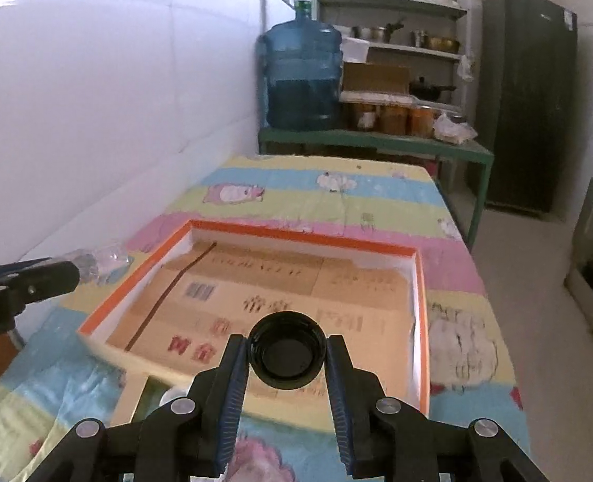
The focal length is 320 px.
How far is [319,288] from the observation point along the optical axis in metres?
0.344

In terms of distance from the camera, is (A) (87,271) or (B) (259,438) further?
(B) (259,438)

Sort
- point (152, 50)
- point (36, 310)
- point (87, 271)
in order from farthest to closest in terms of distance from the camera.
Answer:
1. point (152, 50)
2. point (36, 310)
3. point (87, 271)

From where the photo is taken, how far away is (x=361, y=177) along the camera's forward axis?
2.207ft

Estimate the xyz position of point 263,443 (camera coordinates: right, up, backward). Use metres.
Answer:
(-0.023, -0.142, -0.194)

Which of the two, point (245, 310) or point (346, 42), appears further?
point (346, 42)

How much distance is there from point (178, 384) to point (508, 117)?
212.0cm

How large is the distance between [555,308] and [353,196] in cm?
115.2

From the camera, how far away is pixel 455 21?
1713mm

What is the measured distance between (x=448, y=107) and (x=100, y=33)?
6.629 feet

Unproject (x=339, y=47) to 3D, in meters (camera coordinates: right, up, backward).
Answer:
(0.148, 0.658, -0.951)

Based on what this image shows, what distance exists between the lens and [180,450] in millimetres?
57

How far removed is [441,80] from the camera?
1.915 metres

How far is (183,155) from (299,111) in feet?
1.852

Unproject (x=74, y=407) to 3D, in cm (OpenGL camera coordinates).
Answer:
(-19.1, -14.0, -20.1)

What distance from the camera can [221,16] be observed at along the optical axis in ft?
2.156

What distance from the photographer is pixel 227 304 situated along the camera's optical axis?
1.044 ft

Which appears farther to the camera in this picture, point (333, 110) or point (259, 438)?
point (333, 110)

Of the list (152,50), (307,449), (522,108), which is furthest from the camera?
(522,108)

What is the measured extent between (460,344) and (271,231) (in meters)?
0.257

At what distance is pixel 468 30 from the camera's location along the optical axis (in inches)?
59.97

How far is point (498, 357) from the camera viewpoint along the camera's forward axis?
10.04 inches

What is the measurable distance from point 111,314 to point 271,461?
21.4 centimetres
